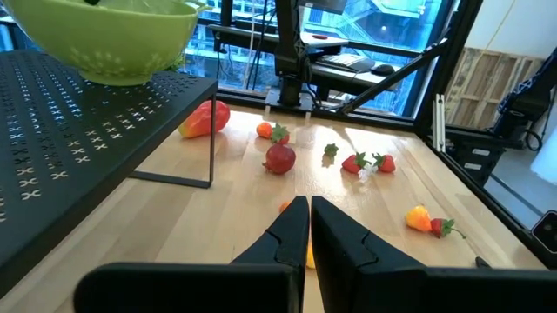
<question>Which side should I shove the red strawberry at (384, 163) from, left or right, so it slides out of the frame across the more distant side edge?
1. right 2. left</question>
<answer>1</answer>
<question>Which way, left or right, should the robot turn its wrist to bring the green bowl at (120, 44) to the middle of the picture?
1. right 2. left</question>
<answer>2</answer>
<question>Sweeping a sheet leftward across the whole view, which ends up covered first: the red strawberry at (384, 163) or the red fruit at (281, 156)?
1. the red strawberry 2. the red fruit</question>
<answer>1</answer>
